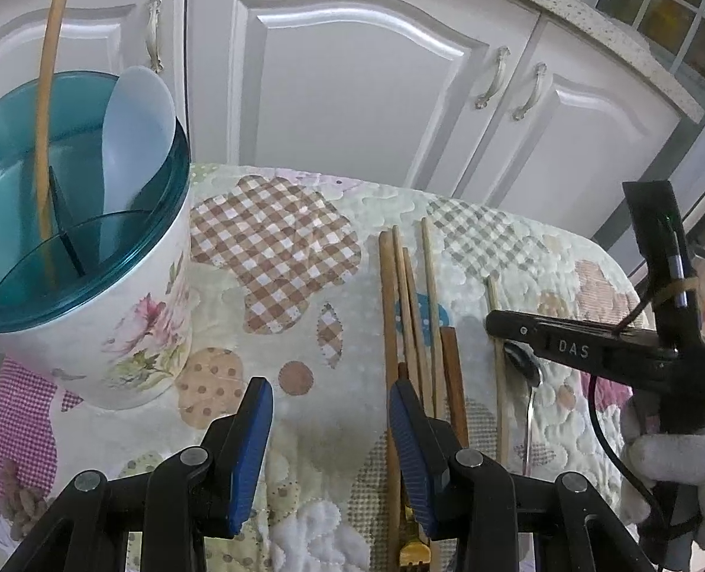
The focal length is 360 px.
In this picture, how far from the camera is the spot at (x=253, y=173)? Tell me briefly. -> Around 29.9 cm.
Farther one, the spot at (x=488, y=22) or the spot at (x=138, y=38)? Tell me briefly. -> The spot at (x=488, y=22), by depth.
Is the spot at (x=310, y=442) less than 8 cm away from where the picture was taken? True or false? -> False.
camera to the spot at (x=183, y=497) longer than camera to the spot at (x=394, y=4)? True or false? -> False.
